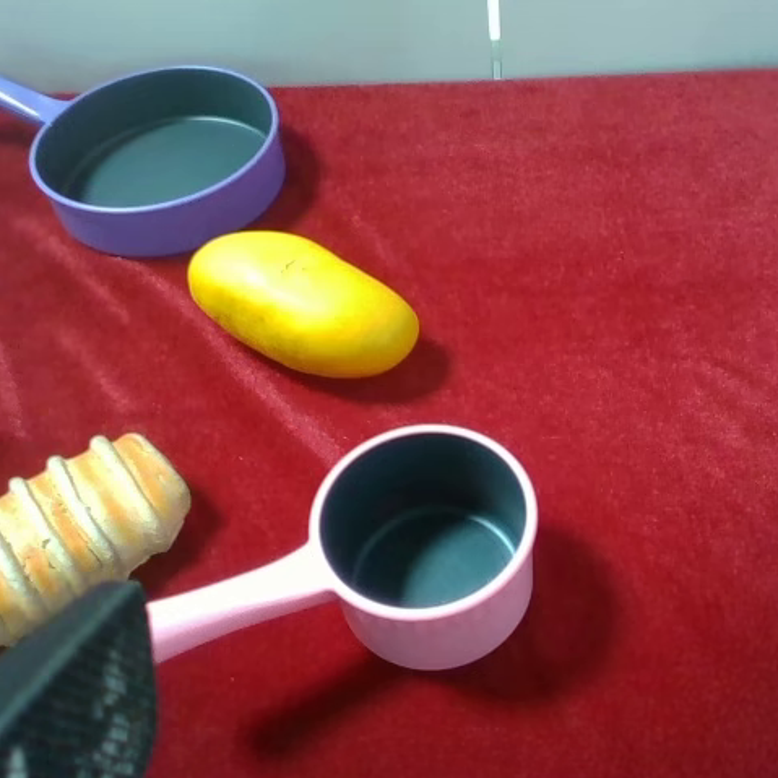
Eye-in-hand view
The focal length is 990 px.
Is the smooth yellow-orange mango narrow enough for fingers limited to a 4 cm opening? Answer yes or no.
no
In the wrist camera's frame, what's the left/right, up/down and forward/back translation from the smooth yellow-orange mango @ (304,306) to the pink saucepan @ (424,544)? (Unit: centimetres)
5.7 cm to the right, 10.7 cm down and 3.1 cm back
hey, quick one: if someone slid the ribbed bread loaf over to the purple frying pan @ (156,158), would it be getting closer to the camera or farther from it?
farther
left or right: which way does the smooth yellow-orange mango go to reach the purple frying pan @ (156,158)?
left
Which horizontal direction in the frame leads the pink saucepan to the ribbed bread loaf?
left
Please state whether the purple frying pan @ (156,158) is down or up from the smooth yellow-orange mango in the image frame.
up
